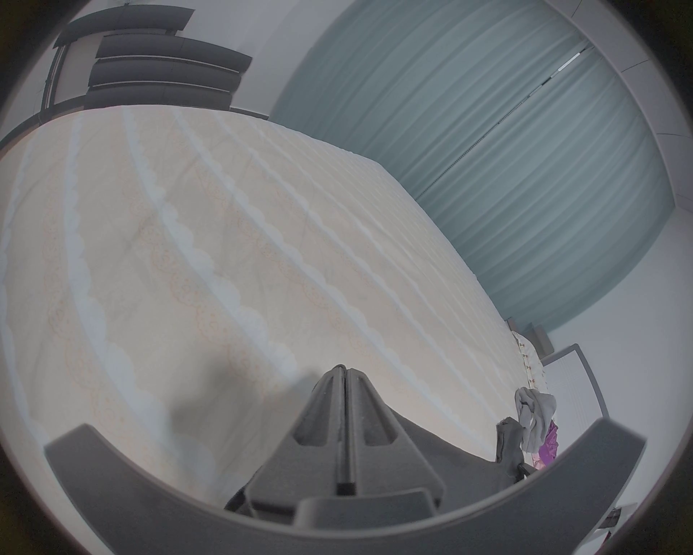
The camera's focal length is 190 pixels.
Identify whichever of the surface at column 271, row 427 and the surface at column 343, row 299 lies farther from the camera.
A: the surface at column 271, row 427
B: the surface at column 343, row 299
Answer: B: the surface at column 343, row 299
Could you estimate how far the surface at column 356, row 267 is from the camera?
A: 48.5 cm
B: 105.6 cm
C: 10.3 cm
D: 22.3 cm
Answer: D: 22.3 cm
Is the surface at column 327, row 213 located more distant from the camera compared to the surface at column 301, row 403?
A: Yes
B: No
Answer: A: Yes
Of the surface at column 290, row 210 and the surface at column 504, row 343, which is a longer way from the camera?
A: the surface at column 290, row 210
B: the surface at column 504, row 343
Answer: B: the surface at column 504, row 343
Can you estimate how far the surface at column 290, row 210 is from the surface at column 356, row 267?
A: 82.5 cm
B: 10.2 cm
C: 20.5 cm
D: 41.1 cm
Answer: B: 10.2 cm
Kindly provide the distance between the surface at column 343, row 299 and the surface at column 504, row 343.
A: 208.5 cm
B: 57.8 cm
C: 88.6 cm
D: 135.9 cm
Answer: C: 88.6 cm
